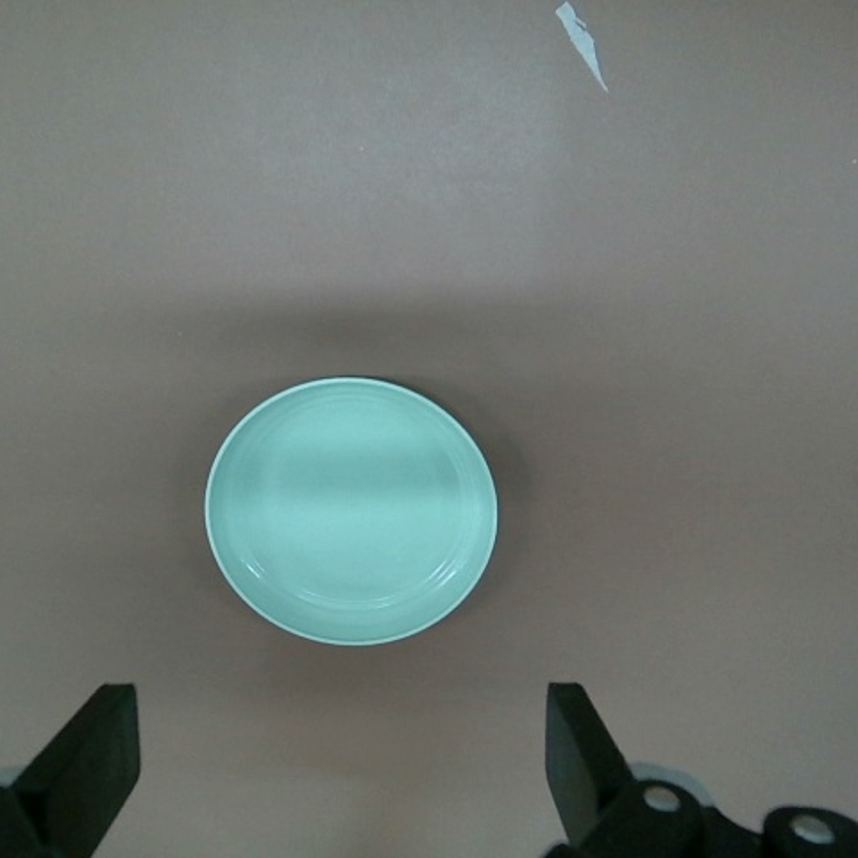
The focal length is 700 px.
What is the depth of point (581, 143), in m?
0.420
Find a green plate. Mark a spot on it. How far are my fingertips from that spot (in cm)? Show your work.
Where the fingertips would meet: at (344, 698), depth: about 16.4 cm
Green plate: at (353, 501), depth: about 48.7 cm
Forward = object depth - fingertip depth = 48.7 - 16.4 = 32.3 cm
Right of the fingertips: about -1.4 cm
Down from the fingertips: about -1.7 cm
Total distance = sqrt(forward^2 + right^2 + down^2) = sqrt(32.3^2 + (-1.4)^2 + (-1.7)^2) = 32.4 cm
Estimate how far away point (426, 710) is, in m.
0.547
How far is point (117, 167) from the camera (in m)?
0.426
